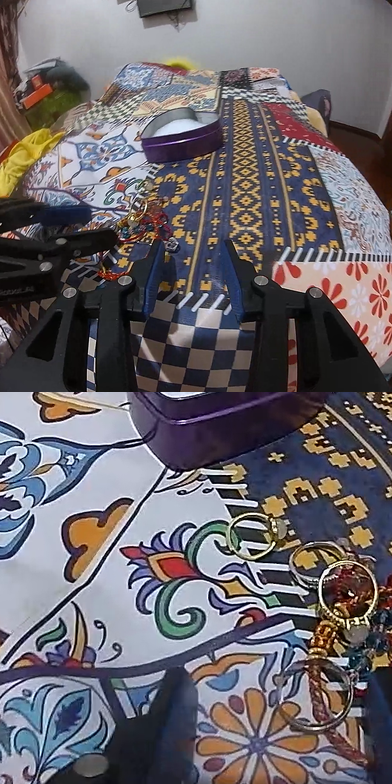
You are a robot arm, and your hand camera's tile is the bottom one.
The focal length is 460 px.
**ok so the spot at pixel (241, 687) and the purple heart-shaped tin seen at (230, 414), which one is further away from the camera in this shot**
The purple heart-shaped tin seen at (230, 414).

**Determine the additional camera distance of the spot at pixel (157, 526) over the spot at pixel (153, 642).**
1.1 inches.

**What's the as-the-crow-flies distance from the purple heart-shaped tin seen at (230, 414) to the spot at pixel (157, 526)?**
2.0 inches.

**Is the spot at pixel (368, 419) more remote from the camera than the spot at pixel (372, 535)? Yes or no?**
Yes.

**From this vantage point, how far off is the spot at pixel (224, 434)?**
6.8 inches.

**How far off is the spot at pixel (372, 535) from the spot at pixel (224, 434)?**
2.8 inches.

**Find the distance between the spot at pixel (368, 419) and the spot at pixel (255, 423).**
2.4 inches.

